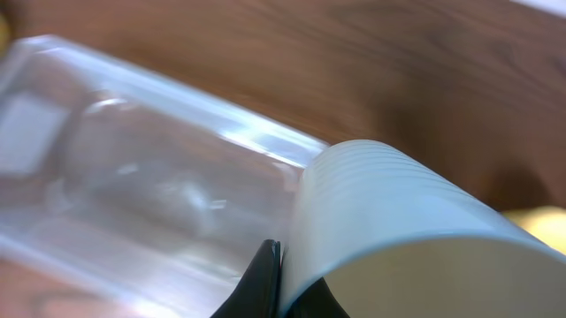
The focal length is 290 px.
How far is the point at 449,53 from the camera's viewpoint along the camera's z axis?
0.38m

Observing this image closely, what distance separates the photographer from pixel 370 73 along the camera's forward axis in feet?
1.23

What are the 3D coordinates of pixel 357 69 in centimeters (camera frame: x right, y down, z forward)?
(10.1, -11.6, 37.4)

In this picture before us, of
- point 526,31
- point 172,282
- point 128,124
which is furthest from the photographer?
point 526,31

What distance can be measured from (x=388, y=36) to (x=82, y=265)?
476 millimetres

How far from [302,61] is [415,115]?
16.0cm

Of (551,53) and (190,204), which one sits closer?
(190,204)

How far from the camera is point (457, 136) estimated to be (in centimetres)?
36.1

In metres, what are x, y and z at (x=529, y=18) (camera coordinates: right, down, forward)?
(0.339, -0.189, 0.388)

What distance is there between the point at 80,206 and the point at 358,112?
1.178ft

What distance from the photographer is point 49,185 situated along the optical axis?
1.132ft

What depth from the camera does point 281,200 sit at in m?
0.34

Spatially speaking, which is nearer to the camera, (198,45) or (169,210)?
(169,210)

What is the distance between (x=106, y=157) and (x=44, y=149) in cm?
7.9

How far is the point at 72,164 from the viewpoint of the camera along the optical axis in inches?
13.76

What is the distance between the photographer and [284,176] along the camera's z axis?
0.35m

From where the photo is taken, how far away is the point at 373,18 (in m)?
0.39
